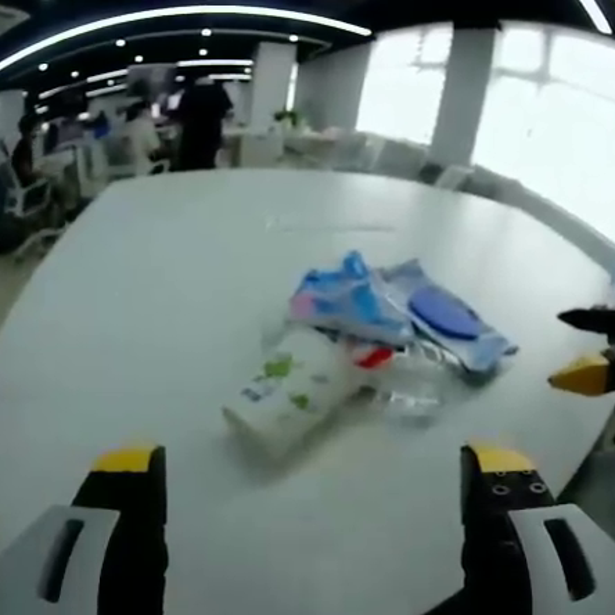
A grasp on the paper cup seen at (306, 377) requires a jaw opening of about 5 centimetres.
